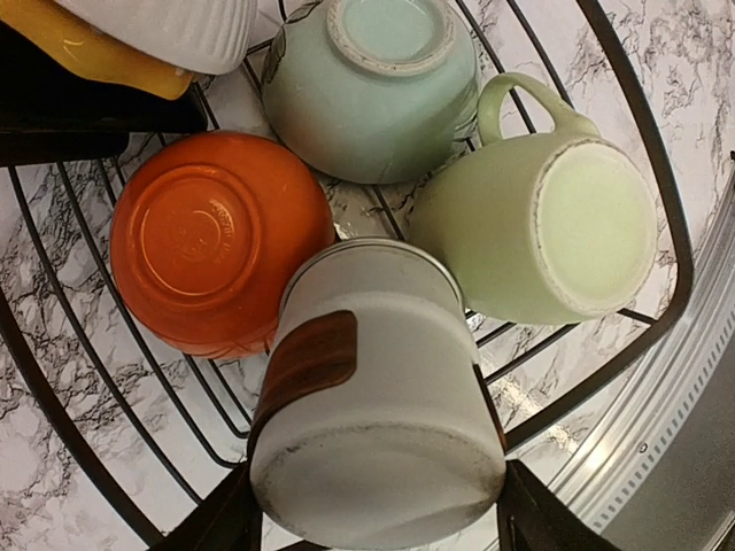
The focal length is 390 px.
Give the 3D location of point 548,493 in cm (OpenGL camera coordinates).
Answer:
(3.8, -4.6, -7.1)

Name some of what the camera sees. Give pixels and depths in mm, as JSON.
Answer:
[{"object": "yellow plate", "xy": [98, 60], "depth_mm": 81}, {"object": "pale green mug", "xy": [551, 230], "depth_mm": 104}, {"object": "pale blue-green cup", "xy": [373, 96], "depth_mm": 144}, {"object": "orange cup", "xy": [219, 241], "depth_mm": 137}, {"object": "small grey-brown cup", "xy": [379, 392], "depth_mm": 81}]

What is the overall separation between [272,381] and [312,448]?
0.026 m

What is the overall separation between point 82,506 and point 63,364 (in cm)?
12.0

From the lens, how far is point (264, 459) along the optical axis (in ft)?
0.263

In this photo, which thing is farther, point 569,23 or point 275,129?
point 569,23

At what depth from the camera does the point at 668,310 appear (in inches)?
5.47

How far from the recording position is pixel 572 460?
273mm

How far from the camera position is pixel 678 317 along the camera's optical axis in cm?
13.2

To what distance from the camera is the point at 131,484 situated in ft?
0.690

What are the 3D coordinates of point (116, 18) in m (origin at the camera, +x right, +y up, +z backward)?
(-0.069, 0.071, -0.071)

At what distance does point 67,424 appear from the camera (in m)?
0.101

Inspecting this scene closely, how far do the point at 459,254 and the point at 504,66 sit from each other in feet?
0.542

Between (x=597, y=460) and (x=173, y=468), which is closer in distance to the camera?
(x=173, y=468)

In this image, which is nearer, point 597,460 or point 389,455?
point 389,455

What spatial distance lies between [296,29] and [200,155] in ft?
0.233

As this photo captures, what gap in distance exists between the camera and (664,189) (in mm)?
132

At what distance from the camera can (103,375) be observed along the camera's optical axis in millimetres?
199
